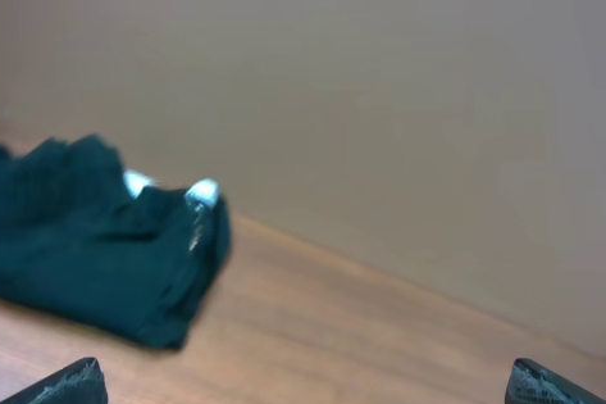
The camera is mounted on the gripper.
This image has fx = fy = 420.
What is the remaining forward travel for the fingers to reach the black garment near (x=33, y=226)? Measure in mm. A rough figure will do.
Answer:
268 millimeters
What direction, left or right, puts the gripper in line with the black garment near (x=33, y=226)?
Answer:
Left
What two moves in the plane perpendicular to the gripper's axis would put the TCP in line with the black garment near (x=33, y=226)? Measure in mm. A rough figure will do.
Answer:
251 millimeters to the left, 89 millimeters down
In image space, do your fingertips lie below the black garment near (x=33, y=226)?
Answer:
Yes
